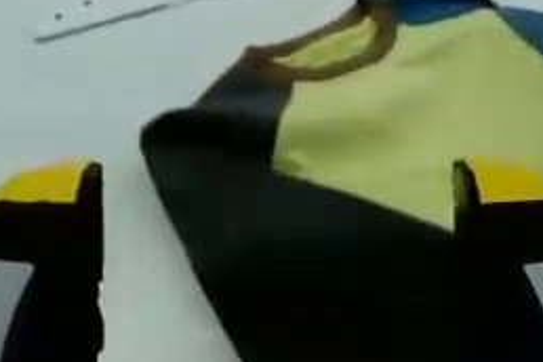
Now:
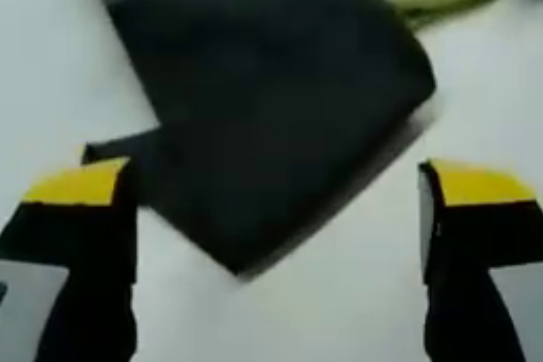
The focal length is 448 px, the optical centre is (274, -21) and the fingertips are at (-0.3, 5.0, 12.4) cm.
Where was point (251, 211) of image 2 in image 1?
out of view
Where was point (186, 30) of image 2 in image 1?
[289, 304]
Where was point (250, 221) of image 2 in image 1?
out of view
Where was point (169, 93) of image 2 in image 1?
out of view
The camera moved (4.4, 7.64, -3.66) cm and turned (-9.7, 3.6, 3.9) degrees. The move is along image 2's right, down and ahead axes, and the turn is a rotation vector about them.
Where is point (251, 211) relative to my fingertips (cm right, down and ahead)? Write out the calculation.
In image 1: out of view, so can't triangulate
Depth by eye ≈ 14.0 cm
Right of the camera ≈ -0.8 cm
Down from the camera ≈ 8.0 cm
Offset = (right, down, depth) − fingertips = (-0.8, 8.0, 14.0) − (-0.3, 5.0, 12.4) = (-0.5, 3.0, 1.6) cm
Between the fingers? no
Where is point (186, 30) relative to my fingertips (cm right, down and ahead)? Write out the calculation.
In image 1: (289, 304)
Lens distortion: too large to triangulate
Depth by eye ≈ 19.8 cm
Right of the camera = (x − centre x) × depth / focal length = (186 − 274) × 19.8 / 448 = -3.9 cm
Down from the camera = (y − centre y) × depth / focal length = (30 − (-21)) × 19.8 / 448 = 2.3 cm
Offset = (right, down, depth) − fingertips = (-3.9, 2.3, 19.8) − (-0.3, 5.0, 12.4) = (-3.6, -2.7, 7.4) cm
Between the fingers? no
